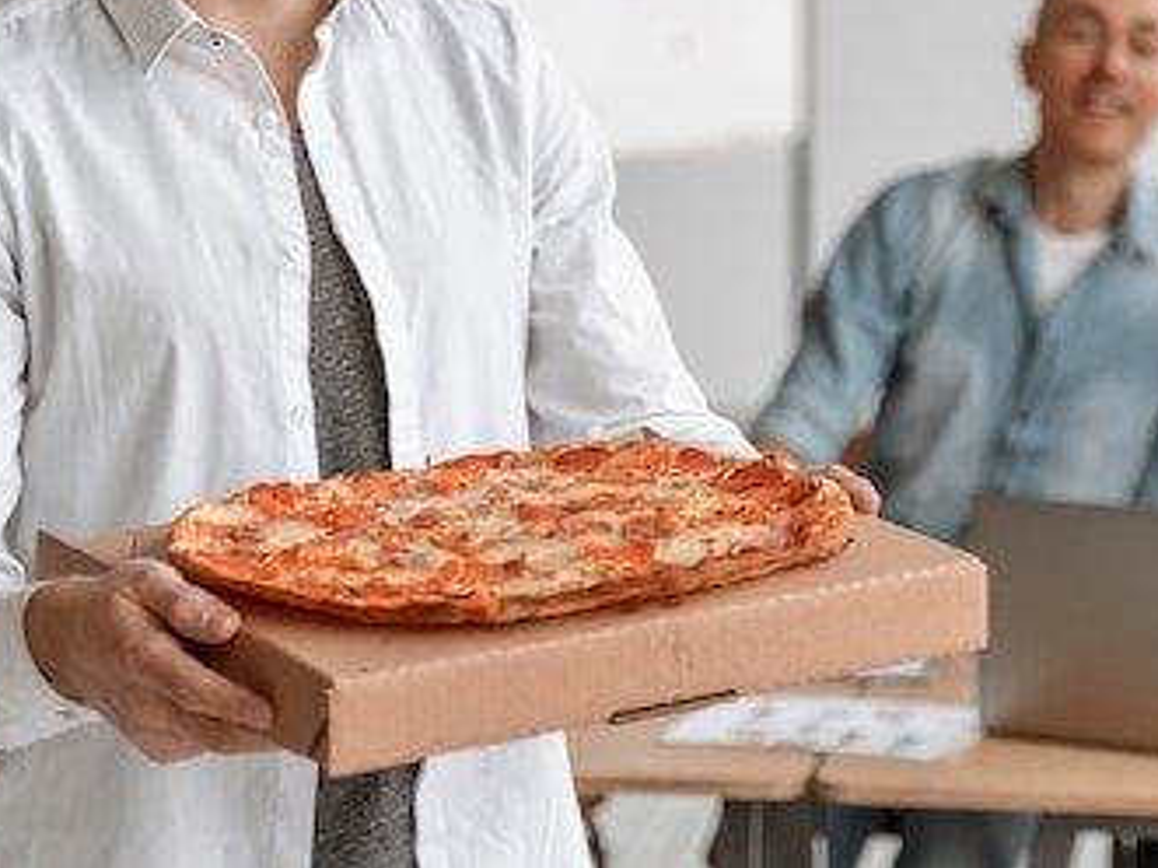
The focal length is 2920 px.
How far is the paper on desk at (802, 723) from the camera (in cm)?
305.9
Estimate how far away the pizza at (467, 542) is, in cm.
168.8
